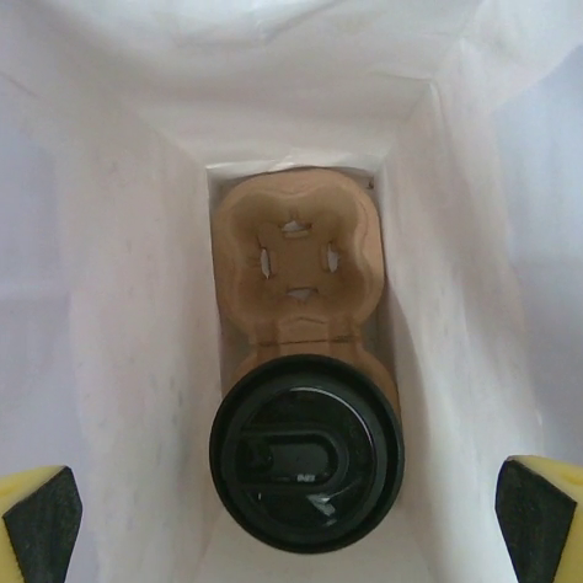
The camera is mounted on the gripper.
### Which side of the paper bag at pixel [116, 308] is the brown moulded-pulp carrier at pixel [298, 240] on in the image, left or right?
Right.

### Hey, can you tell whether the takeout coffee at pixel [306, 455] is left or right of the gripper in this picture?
Right.

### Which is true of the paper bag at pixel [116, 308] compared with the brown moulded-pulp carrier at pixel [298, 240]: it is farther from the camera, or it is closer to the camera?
Closer.

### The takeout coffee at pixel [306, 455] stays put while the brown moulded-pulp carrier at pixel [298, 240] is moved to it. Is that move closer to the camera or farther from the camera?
Closer.

